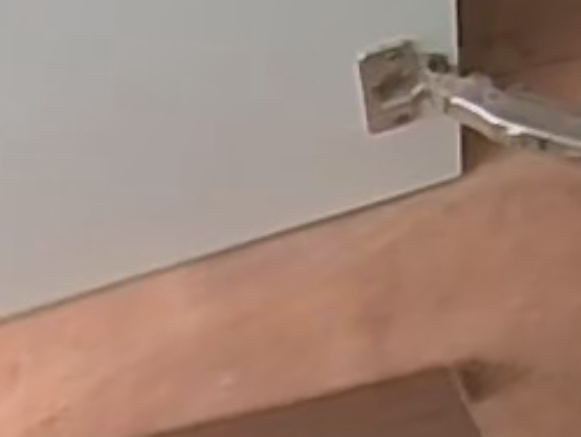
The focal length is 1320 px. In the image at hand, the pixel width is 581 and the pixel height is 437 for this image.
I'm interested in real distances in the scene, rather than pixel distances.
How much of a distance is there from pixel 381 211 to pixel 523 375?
10.3cm

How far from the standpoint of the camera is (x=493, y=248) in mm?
610

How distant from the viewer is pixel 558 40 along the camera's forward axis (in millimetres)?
638

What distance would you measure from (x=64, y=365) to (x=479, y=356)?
0.190 m

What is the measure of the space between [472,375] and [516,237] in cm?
6.7

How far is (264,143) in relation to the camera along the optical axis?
68.1cm

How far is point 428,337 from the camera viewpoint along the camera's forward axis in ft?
1.999

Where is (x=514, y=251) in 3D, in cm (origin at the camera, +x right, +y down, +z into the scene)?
(10.4, 1.5, 60.8)

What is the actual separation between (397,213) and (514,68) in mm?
91

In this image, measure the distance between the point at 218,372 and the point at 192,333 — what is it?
0.075 feet

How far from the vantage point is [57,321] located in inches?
24.92

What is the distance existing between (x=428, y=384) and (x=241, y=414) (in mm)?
87

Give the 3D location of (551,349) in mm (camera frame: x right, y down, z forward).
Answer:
(120, 60, 600)

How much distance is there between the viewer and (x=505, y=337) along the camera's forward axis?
60.4 cm

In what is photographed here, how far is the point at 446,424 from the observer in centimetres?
52.2

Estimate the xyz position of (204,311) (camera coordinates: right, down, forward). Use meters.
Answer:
(-0.040, 0.043, 0.625)

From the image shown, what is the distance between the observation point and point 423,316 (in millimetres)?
611

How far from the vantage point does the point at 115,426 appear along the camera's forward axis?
60.9 cm
